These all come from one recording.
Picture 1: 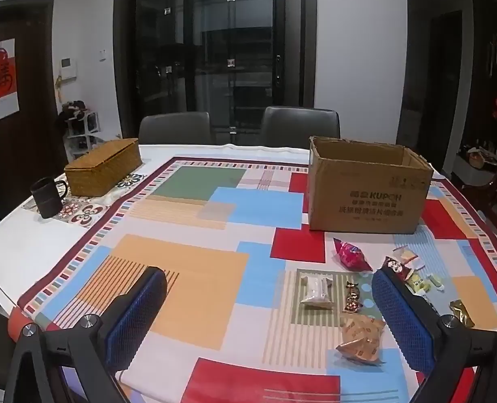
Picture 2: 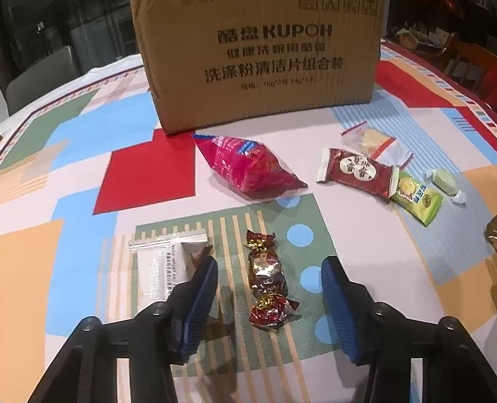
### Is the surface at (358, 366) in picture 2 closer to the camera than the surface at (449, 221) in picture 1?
yes

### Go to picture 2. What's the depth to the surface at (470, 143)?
200 millimetres

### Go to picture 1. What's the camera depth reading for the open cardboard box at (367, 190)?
410 millimetres

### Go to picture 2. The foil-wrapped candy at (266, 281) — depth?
122 millimetres

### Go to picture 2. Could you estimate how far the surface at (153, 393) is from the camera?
45 millimetres

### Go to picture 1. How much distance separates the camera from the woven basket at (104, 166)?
641 millimetres

